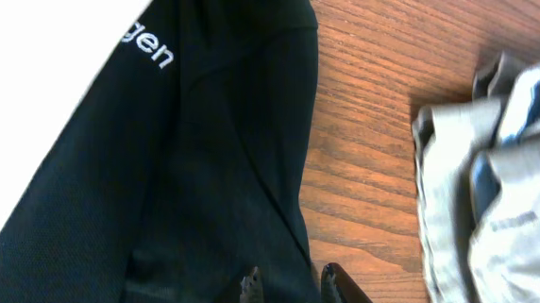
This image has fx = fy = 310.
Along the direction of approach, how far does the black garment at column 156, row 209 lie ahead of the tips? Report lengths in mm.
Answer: Looks like 42 mm.
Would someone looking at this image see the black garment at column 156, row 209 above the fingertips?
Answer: Yes.
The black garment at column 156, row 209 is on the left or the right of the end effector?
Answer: The answer is left.
